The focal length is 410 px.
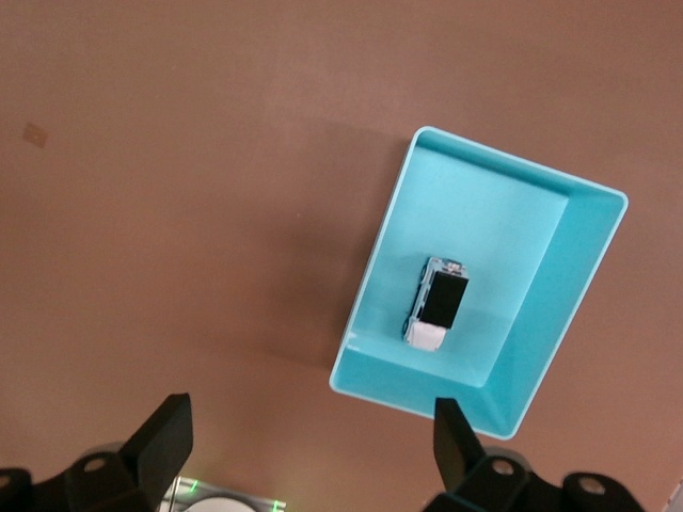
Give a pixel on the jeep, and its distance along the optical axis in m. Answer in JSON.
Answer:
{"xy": [438, 304], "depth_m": 0.515}

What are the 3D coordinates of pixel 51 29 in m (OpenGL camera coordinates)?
(-0.354, 0.277, -0.496)

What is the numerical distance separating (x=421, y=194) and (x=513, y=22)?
227mm

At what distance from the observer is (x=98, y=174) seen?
53.8 centimetres

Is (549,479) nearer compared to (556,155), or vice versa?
(556,155)

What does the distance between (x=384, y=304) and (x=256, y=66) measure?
13.67 inches

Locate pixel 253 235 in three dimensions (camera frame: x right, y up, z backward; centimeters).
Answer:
(-12.1, 3.0, -55.3)

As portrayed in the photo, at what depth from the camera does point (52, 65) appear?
0.506 meters

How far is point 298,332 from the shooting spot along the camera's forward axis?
1.924ft

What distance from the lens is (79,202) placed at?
547 mm

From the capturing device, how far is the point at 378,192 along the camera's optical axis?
21.11 inches

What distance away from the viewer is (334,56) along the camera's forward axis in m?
0.497

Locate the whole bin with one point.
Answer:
(427, 400)

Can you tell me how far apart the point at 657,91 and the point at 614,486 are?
57.6 cm

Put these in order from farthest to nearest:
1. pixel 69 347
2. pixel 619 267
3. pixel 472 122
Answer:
pixel 69 347 → pixel 619 267 → pixel 472 122

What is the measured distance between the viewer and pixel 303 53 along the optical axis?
0.497 metres

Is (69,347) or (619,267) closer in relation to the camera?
(619,267)

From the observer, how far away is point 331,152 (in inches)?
20.66

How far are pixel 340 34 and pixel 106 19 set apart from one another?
283 millimetres
